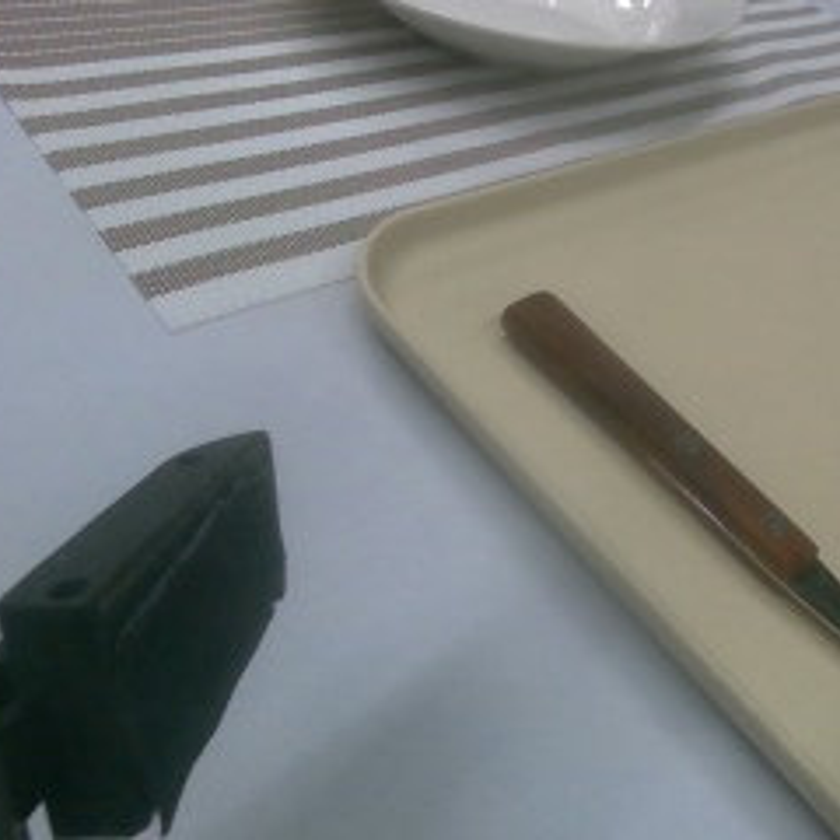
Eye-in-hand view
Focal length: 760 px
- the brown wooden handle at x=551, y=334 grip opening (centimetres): 1.4
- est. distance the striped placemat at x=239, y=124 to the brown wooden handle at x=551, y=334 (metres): 0.148
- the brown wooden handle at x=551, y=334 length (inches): 3.9
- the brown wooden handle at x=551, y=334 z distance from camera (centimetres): 20.2
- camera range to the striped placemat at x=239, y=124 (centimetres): 26.5
